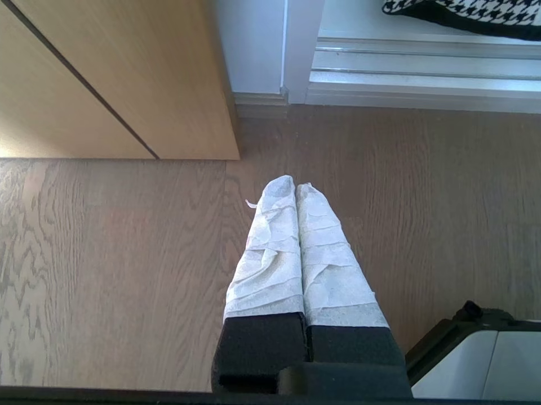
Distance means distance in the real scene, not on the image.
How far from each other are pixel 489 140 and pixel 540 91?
11.6cm

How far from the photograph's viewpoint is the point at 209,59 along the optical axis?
0.390 m

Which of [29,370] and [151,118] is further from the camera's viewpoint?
[29,370]

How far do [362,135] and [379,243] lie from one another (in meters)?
0.225

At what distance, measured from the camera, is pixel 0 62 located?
0.394 metres

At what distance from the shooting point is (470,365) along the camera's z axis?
43.8 cm

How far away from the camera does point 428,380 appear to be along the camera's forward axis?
1.441ft

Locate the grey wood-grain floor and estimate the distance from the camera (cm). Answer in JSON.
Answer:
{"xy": [64, 270], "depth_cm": 69.4}

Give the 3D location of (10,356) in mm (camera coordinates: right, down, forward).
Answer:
(-488, 290, 664)

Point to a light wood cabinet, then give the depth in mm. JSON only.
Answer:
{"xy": [92, 73], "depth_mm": 417}

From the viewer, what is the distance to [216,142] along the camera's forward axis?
0.632 metres

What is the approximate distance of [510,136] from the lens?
77.7cm

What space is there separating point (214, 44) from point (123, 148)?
35.0 cm

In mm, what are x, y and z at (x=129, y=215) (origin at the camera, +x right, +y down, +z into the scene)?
(-280, 26, 719)

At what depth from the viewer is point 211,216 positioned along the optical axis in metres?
0.729

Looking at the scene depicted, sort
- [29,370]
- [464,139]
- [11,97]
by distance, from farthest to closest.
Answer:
[464,139]
[29,370]
[11,97]

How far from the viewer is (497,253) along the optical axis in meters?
0.730

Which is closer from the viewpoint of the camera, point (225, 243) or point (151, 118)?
point (151, 118)

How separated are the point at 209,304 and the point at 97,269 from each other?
22.7 cm
